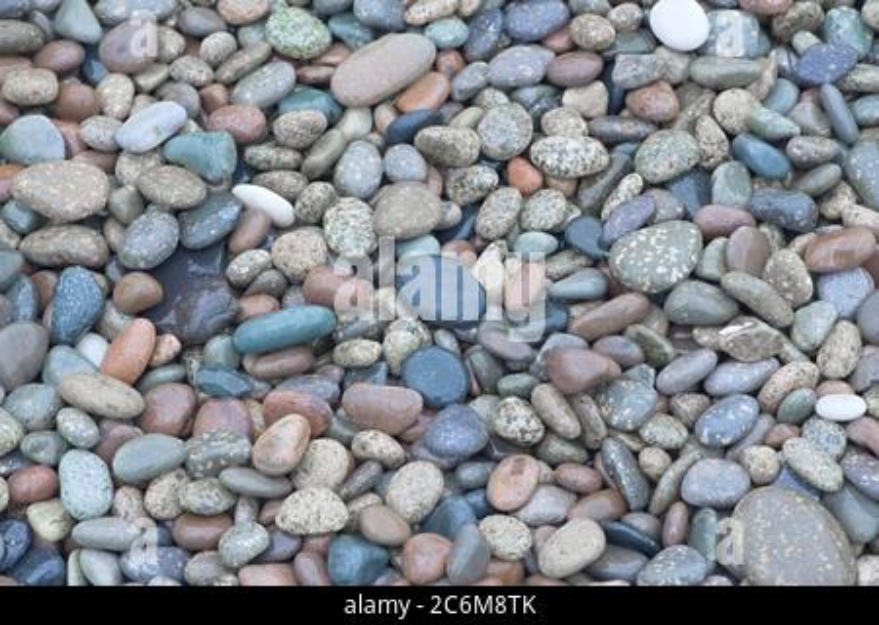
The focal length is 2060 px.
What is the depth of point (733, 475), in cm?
102.8
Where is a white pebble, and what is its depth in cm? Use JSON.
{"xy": [266, 204], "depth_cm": 113.0}
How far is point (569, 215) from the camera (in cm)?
113.8
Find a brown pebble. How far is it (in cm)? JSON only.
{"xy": [129, 352], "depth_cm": 108.0}
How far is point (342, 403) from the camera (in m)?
1.066
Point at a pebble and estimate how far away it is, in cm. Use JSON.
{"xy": [792, 540], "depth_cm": 100.3}
